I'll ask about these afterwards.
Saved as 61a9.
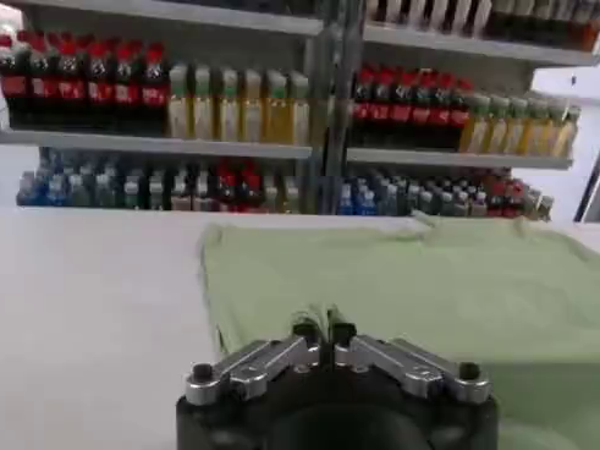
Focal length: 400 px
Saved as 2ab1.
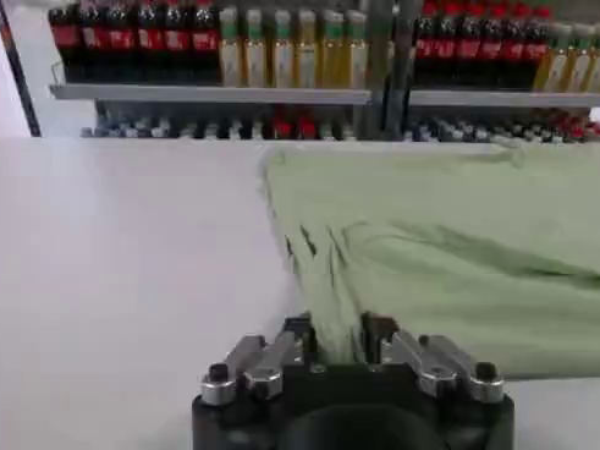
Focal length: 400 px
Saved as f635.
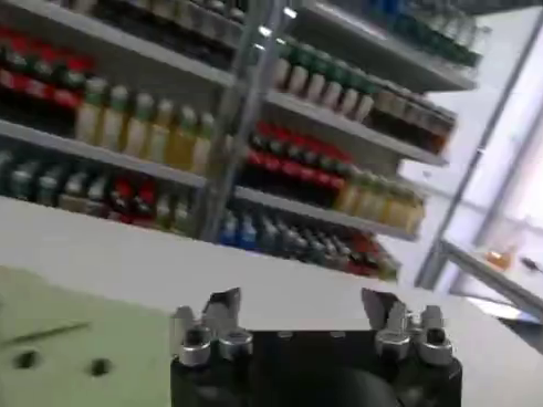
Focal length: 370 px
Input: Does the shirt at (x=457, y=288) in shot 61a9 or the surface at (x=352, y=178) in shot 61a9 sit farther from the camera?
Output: the surface at (x=352, y=178) in shot 61a9
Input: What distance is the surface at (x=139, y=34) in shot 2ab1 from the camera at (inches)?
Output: 43.2 in
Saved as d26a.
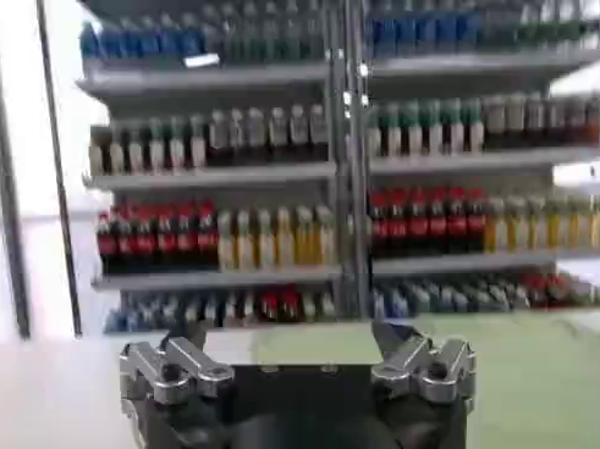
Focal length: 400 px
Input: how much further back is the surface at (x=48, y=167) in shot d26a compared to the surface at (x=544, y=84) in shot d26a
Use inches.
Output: 14.4 in
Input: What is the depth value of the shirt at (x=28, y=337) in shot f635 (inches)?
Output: 12.3 in
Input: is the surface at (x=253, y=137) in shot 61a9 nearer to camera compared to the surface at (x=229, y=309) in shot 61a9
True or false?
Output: false
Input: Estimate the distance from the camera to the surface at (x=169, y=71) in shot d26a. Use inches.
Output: 51.1 in
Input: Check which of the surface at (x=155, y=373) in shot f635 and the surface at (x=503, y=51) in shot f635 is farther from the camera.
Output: the surface at (x=503, y=51) in shot f635
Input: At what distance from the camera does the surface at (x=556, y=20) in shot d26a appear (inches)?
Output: 54.6 in
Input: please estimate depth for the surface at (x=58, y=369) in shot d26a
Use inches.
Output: 20.8 in
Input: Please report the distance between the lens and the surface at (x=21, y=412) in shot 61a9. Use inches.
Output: 10.4 in
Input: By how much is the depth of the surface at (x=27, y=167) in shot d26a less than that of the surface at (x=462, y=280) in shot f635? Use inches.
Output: 33.5 in
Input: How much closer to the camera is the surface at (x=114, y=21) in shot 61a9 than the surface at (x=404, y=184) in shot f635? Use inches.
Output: 11.5 in
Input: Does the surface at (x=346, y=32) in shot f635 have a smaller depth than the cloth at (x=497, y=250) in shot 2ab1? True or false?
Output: false
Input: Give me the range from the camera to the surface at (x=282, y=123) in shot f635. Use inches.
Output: 62.7 in
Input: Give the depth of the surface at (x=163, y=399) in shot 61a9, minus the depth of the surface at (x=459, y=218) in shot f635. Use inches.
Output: -89.7 in
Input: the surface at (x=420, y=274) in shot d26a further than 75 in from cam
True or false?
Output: false
